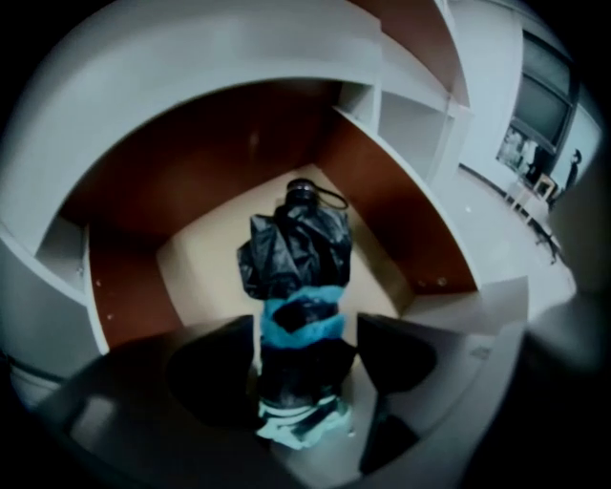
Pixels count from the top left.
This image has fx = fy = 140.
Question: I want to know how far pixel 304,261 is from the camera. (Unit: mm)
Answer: 109 millimeters

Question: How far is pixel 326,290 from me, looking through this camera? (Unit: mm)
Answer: 104 millimeters

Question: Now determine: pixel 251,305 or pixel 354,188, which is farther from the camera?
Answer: pixel 354,188

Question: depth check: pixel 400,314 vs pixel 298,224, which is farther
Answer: pixel 400,314

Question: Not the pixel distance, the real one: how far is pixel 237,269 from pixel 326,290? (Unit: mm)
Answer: 104 millimeters

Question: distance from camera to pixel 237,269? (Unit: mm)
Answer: 151 millimeters

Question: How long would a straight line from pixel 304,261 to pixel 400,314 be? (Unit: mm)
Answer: 171 millimeters

